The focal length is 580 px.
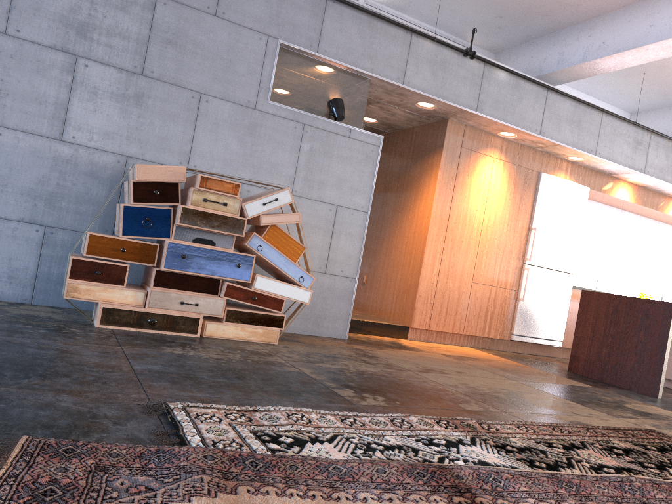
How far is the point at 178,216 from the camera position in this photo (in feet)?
14.4

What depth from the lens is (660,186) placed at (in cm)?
851

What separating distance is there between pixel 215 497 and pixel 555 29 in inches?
272

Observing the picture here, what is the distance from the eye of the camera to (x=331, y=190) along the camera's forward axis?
5812 mm

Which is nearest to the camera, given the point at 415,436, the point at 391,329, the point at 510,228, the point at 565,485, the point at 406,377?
the point at 565,485

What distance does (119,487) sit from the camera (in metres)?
1.60

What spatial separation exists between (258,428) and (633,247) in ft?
28.9

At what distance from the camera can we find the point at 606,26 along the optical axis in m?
6.34

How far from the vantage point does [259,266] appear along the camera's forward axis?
523 centimetres

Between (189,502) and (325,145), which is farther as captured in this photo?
(325,145)

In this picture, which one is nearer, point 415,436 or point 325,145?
point 415,436

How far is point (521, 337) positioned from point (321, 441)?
5904 mm

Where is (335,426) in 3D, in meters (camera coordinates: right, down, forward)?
(-0.11, 0.72, 2.61)

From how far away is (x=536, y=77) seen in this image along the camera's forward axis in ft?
23.7

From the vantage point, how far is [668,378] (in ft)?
22.4

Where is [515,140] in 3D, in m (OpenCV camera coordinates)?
(1.97, -1.59, 7.42)

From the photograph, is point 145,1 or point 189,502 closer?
point 189,502

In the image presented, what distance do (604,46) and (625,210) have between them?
3786mm

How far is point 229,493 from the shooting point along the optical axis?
1695 millimetres

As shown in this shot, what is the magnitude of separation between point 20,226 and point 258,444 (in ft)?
11.4

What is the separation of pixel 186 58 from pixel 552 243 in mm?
5222

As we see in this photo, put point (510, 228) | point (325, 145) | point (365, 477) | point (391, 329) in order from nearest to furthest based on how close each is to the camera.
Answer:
point (365, 477)
point (325, 145)
point (391, 329)
point (510, 228)

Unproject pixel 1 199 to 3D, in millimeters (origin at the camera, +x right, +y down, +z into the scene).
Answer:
(-2782, -508, 4501)
